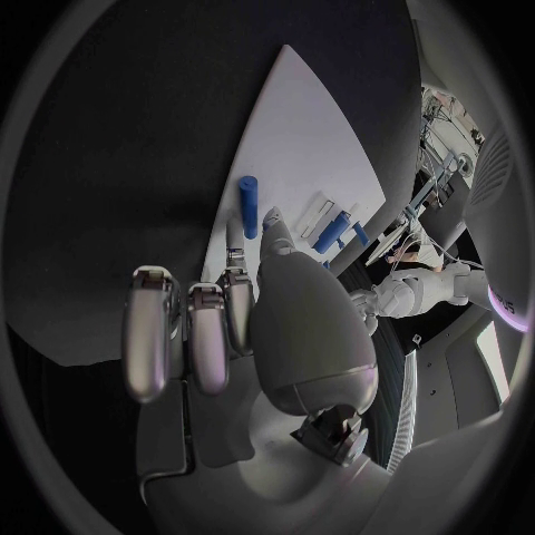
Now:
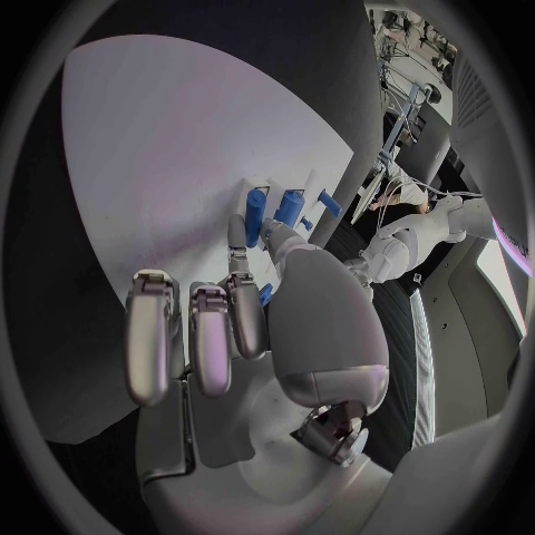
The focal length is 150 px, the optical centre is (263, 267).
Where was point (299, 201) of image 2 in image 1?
[347, 222]
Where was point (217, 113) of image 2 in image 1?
[326, 143]
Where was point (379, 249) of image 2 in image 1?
[390, 287]
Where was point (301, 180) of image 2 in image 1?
[347, 205]
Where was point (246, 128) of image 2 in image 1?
[334, 159]
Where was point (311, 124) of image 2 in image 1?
[365, 170]
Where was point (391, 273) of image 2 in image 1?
[396, 310]
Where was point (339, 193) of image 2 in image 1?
[367, 229]
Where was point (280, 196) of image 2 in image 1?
[336, 213]
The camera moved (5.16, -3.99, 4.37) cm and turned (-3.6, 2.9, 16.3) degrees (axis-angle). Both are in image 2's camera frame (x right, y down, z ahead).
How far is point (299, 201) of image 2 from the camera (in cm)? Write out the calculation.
Match in image 1: (347, 222)
Lens distortion: too large to triangulate
Depth by eye ≈ 14.6 cm
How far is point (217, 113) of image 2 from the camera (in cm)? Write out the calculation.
Match in image 1: (326, 143)
Lens distortion: too large to triangulate
Depth by eye ≈ 6.9 cm
